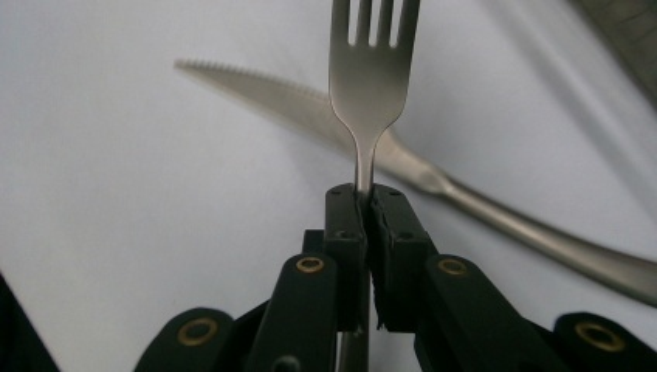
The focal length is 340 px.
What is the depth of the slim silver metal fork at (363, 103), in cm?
9.4
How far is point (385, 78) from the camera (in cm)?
9.3
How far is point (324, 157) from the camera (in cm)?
14.2
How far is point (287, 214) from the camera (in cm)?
14.0
